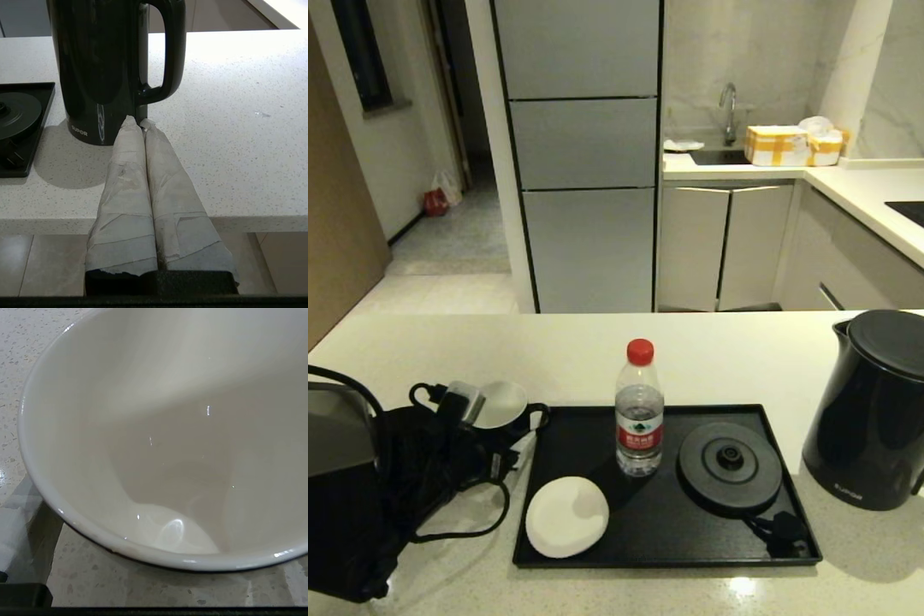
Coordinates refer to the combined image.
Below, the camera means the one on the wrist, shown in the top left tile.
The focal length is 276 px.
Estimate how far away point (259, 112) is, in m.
0.476
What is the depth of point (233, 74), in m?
0.571
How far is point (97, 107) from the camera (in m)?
0.383
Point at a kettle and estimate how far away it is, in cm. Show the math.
Position in the image: (101, 64)
Edge pixels: (59, 72), (182, 72)
Size in the image = 182 - 59 = 123 px
Actual size ≈ 16.4 cm
Depth = focal length × actual size / size in the image = 276 × 16.4 / 123 = 36.8 cm
